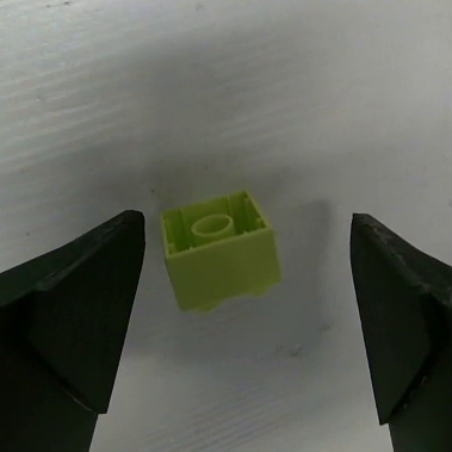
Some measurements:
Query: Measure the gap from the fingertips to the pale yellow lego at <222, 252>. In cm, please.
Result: 1.8 cm
